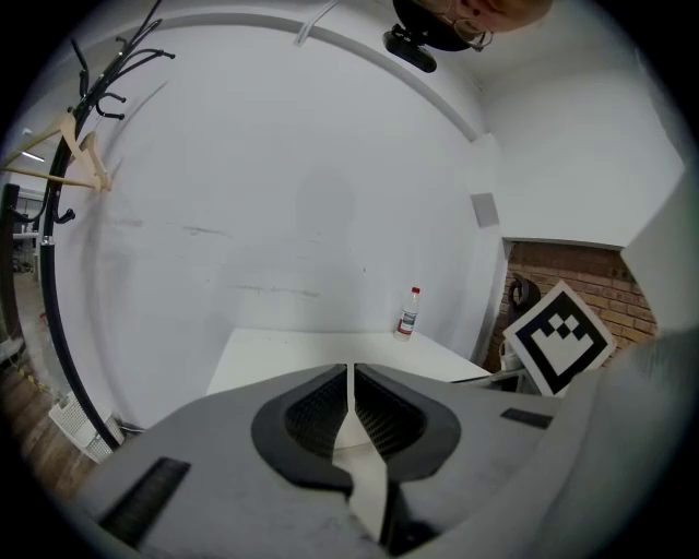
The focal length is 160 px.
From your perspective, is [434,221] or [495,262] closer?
[434,221]

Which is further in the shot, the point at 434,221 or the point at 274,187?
the point at 434,221

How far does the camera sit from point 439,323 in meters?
0.89

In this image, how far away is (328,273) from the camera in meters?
0.58

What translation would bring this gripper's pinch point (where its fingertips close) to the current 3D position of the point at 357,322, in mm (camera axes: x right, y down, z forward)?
(24, 132, 542)

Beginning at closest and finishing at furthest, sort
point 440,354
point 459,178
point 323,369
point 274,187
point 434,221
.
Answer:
1. point 323,369
2. point 274,187
3. point 440,354
4. point 434,221
5. point 459,178

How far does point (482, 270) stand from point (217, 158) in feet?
4.72

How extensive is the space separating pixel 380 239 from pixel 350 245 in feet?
0.45

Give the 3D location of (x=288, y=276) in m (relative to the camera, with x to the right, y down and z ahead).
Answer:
(-0.200, -0.001, 0.522)

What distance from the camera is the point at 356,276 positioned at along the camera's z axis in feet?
2.05

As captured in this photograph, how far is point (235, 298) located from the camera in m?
0.46

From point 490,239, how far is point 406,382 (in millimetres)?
1250

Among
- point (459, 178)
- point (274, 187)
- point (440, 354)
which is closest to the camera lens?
point (274, 187)

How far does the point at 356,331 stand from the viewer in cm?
65.4

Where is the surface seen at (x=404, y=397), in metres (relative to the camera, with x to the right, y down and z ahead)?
(0.024, 0.054, 0.062)

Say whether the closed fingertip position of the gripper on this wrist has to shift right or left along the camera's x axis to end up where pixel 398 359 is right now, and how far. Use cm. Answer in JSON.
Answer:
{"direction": "right", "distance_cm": 15.2}

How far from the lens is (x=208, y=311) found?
424 millimetres

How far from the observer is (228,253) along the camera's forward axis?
1.431 feet

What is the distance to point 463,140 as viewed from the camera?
2.737ft

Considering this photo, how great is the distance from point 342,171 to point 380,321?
62.2cm

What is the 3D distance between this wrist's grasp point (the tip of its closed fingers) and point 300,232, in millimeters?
487

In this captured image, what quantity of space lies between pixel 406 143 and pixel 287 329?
0.96 metres

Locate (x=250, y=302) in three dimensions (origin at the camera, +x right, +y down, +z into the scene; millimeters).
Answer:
(-319, 84, 480)

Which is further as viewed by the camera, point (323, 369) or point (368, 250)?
point (368, 250)

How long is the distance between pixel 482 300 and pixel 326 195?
3.571 ft

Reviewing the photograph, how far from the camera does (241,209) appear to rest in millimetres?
433

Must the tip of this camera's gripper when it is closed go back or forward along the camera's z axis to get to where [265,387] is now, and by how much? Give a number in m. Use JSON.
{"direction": "back", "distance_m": 0.042}
